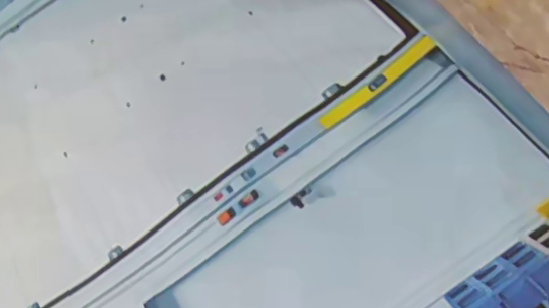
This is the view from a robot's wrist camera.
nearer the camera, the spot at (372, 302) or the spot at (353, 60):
the spot at (372, 302)
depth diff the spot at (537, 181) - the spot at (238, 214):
-0.09 meters
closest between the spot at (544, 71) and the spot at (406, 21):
the spot at (544, 71)
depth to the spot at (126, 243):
0.59 meters
